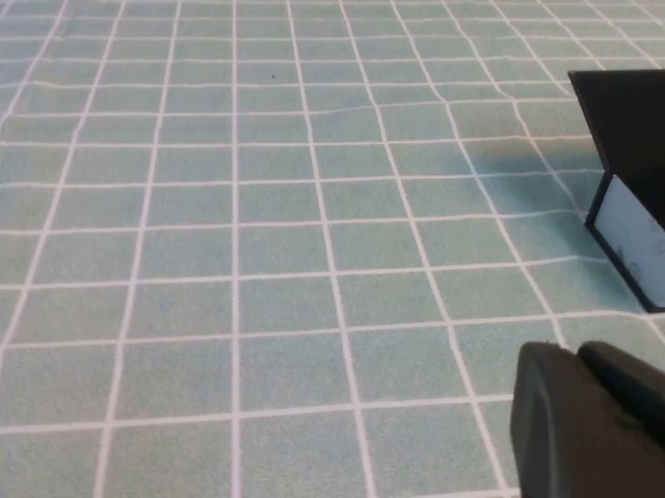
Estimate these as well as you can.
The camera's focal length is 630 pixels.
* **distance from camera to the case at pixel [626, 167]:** 31.5 cm
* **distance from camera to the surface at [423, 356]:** 27.3 cm
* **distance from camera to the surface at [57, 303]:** 29.0 cm
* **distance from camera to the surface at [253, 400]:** 25.4 cm
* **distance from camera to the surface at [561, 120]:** 43.2 cm
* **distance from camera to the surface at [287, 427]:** 24.5 cm
